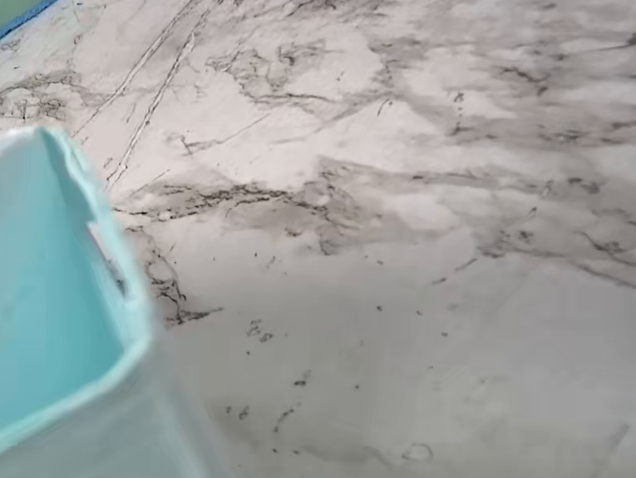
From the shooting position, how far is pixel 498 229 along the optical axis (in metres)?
0.189

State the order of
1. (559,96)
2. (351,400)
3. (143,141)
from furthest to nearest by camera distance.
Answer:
1. (143,141)
2. (559,96)
3. (351,400)

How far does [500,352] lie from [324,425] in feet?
0.152

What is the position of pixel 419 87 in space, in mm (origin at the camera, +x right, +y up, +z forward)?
(33, 51, 241)

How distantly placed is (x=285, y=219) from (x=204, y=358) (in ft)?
0.195

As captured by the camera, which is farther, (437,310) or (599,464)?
(437,310)

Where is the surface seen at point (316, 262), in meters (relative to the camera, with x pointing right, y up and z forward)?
(-0.002, -0.008, 0.197)

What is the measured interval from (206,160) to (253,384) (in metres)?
0.114

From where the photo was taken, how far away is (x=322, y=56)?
0.907 ft

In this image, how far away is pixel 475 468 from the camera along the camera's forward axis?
0.471ft

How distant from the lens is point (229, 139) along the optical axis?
25.6 centimetres

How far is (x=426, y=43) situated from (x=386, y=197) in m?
0.080

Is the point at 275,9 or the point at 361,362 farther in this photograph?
the point at 275,9

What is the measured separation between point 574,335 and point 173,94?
213 mm

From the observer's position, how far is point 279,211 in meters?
0.217

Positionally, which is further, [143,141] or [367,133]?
[143,141]

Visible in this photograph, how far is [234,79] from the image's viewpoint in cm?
28.8

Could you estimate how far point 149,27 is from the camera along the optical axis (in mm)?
361

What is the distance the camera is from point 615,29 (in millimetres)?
232

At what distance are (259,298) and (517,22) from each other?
137 mm

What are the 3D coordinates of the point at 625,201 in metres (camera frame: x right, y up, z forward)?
(0.075, 0.007, 0.185)

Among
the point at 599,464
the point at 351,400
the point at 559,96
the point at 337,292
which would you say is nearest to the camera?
the point at 599,464

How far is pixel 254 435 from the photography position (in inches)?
6.25
